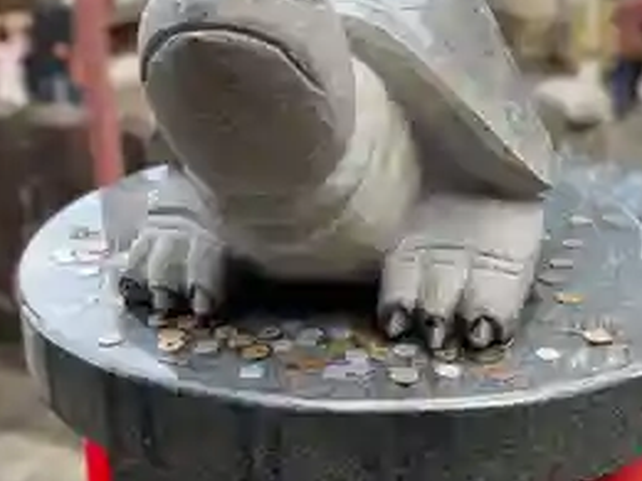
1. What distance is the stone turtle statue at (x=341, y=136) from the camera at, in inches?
It's about 50.8 in away.
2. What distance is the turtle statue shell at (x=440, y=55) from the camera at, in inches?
It's about 55.8 in away.
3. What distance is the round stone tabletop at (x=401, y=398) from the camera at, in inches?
It's about 51.2 in away.
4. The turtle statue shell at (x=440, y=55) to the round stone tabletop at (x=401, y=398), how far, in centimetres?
I get 31.9 cm.
